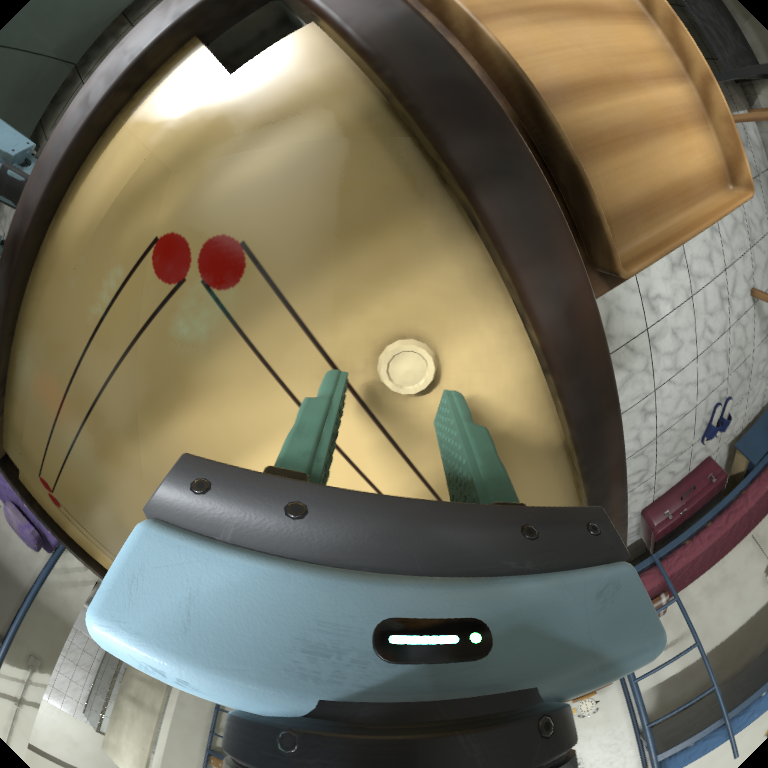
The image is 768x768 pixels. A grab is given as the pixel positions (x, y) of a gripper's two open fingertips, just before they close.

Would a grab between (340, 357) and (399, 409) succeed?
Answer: No

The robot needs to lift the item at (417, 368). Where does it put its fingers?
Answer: [[357, 371], [456, 356]]

